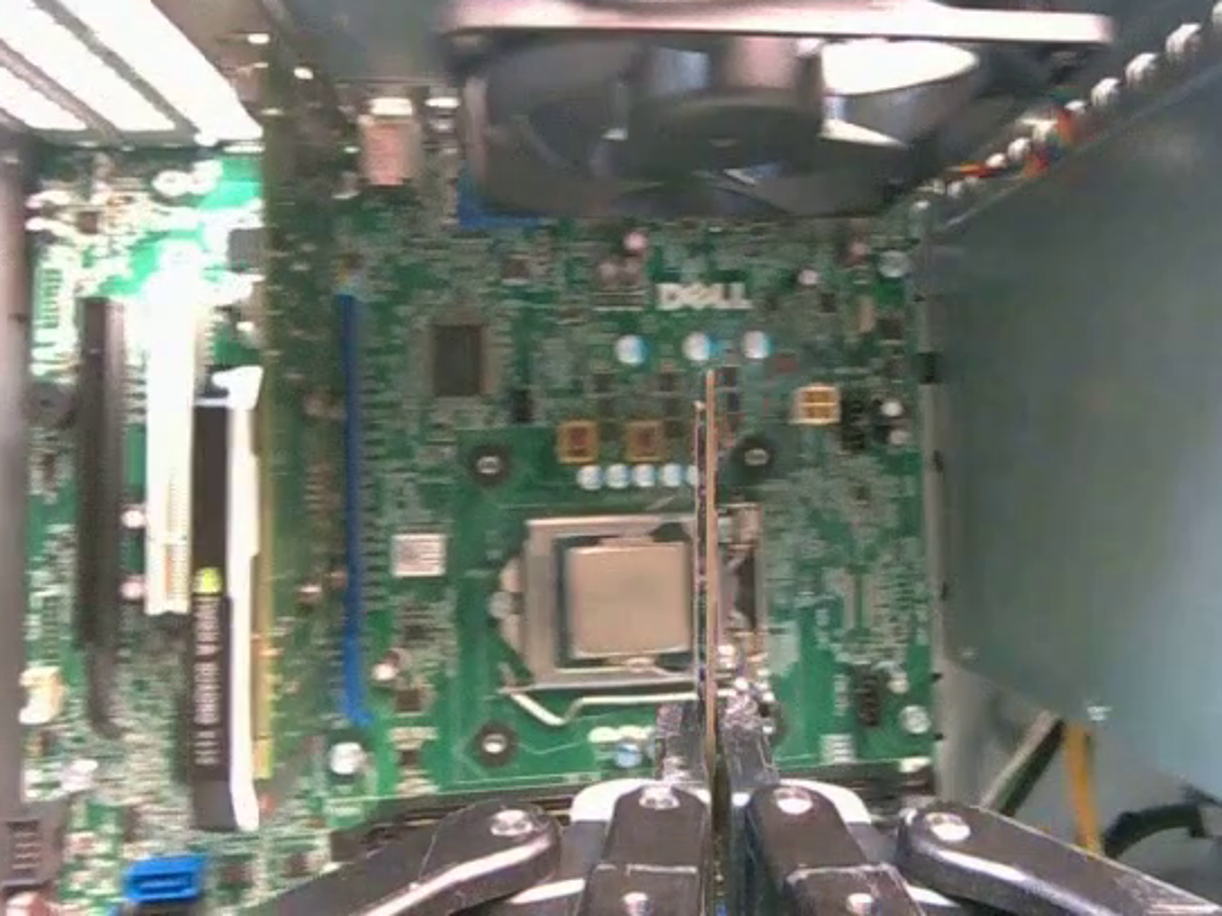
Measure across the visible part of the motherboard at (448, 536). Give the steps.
Physical size ≈ 24.4 cm
Edge pixels: (31, 529), (922, 546)
Apparent size = √((922 - 31)² + (546 - 529)²) = 891 px
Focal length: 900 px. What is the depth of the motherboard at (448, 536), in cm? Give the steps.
Distance = focal length × physical size / apparent size = 900 × 24.4 / 891 = 24.6 cm
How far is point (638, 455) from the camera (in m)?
0.248
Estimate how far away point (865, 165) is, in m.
0.186
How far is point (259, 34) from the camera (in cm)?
17.9
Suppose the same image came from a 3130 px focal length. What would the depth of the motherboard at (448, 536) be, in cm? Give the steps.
Distance = focal length × physical size / apparent size = 3130 × 24.4 / 891 = 85.7 cm
